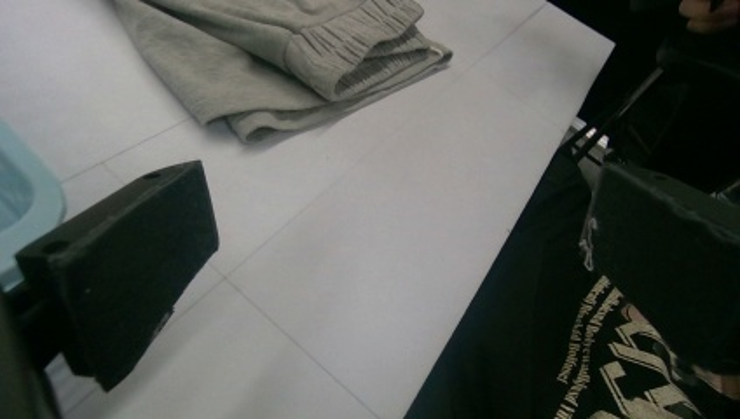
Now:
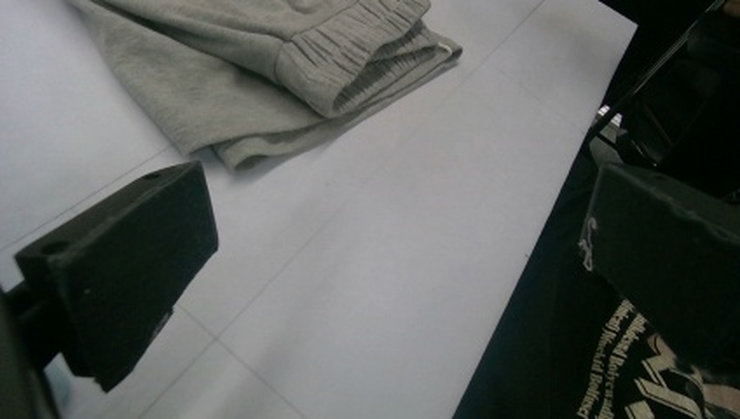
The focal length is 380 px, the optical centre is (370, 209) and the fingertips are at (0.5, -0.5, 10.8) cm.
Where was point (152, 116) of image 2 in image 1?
[175, 90]
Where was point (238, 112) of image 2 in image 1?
[251, 91]
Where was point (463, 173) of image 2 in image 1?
[451, 158]
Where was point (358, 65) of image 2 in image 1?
[358, 56]
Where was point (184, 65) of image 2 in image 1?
[204, 49]
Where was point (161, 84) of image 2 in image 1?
[184, 64]
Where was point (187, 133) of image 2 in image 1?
[206, 104]
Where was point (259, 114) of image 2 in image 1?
[269, 94]
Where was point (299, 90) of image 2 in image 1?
[305, 74]
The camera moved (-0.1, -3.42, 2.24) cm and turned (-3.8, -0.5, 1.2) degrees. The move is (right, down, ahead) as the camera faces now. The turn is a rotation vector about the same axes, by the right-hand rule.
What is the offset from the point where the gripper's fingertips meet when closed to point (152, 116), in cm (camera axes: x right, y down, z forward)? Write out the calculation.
Match in image 1: (175, 90)
Lens distortion: small
Corrected for the turn = (175, 90) rotated by (3.8, 0.5, -1.2) degrees = (172, 67)
Disparity in y = 67 - 116 = -49 px
Pixels from centre = 67 - 209 = -142 px
Depth = (focal length · move down - pixels from centre · move ahead) / disparity = (380 · (-3.42) - (-142) · 2.24) / (-49) = (-1299.6 - (-318.08)) / (-49) = -981.52 / (-49) = 20.0 cm
Right of the camera ≈ -11.6 cm
Down from the camera ≈ -5.0 cm
From the fingertips = (right, down, depth) - fingertips = (-11.6, -5.0, 20.0) - (0.5, -0.5, 10.8) = (-12.1, -4.5, 9.2) cm
Would the fingertips close on that exact spot? no
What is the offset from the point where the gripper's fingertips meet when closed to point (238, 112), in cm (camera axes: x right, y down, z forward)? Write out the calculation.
Match in image 1: (251, 91)
Lens distortion: small
Corrected for the turn = (251, 91) rotated by (3.8, 0.5, -1.2) degrees = (249, 66)
Disparity in y = 66 - 112 = -46 px
Pixels from centre = 66 - 209 = -143 px
Depth = (focal length · move down - pixels from centre · move ahead) / disparity = (380 · (-3.42) - (-143) · 2.24) / (-46) = (-1299.6 - (-320.32)) / (-46) = -979.28 / (-46) = 21.3 cm
Right of the camera = (x - centre x) · depth / focal length = (238 - 370) · 21.3 / 380 = -7.4 cm
Down from the camera = (y - centre y) · depth / focal length = (112 - 209) · 21.3 / 380 = -5.4 cm
From the fingertips = (right, down, depth) - fingertips = (-7.4, -5.4, 21.3) - (0.5, -0.5, 10.8) = (-7.9, -4.9, 10.5) cm
Would the fingertips close on that exact spot? no
